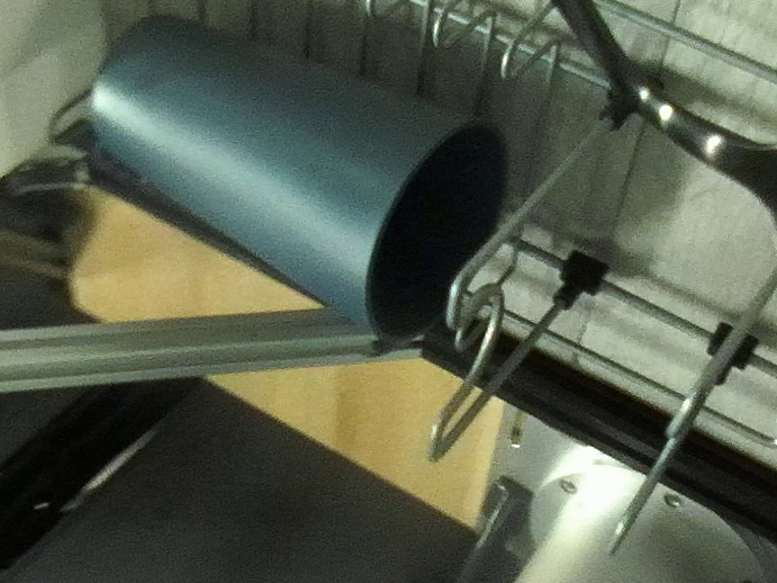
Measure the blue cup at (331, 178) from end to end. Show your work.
Actual span ≈ 15.8 cm
Endpoints: (104, 65), (474, 250)
Apparent span = √((474 − 104)² + (250 − 65)²) = 414 px
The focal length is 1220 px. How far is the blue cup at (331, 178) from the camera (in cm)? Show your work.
Distance = focal length × actual span / apparent span = 1220 × 15.8 / 414 = 46.6 cm
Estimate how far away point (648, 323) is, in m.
0.519
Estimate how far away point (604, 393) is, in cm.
55.5
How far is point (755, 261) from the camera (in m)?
0.473
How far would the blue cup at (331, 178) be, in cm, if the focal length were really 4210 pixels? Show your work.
Distance = focal length × actual span / apparent span = 4210 × 15.8 / 414 = 160.7 cm
